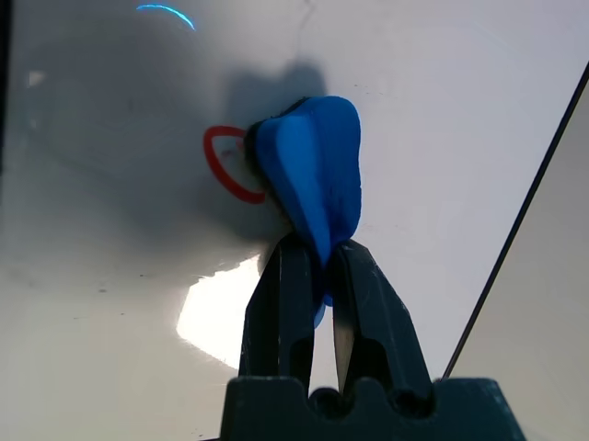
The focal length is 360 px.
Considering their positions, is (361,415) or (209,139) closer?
(361,415)

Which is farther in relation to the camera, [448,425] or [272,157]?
[272,157]

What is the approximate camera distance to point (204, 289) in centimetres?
13.5

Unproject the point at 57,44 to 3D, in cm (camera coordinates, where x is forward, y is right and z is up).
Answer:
(9.0, -5.8, 4.4)

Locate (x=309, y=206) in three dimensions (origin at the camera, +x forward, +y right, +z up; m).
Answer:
(0.108, 0.006, 0.004)

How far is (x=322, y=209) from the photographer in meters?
0.111

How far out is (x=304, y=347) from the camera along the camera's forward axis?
0.081 meters

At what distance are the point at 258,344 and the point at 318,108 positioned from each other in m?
0.066

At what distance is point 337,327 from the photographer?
0.103 meters

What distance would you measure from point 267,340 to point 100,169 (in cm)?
7.0

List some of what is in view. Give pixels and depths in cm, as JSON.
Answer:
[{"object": "blue eraser", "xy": [317, 165], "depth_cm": 10.7}]

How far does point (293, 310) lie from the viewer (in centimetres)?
8.7

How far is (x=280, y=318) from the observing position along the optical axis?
0.085 meters

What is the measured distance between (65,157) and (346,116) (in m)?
0.081

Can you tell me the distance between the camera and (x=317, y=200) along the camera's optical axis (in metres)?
0.110

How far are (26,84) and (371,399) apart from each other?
4.26 inches

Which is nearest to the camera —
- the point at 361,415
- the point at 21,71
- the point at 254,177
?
the point at 361,415

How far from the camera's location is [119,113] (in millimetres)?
101
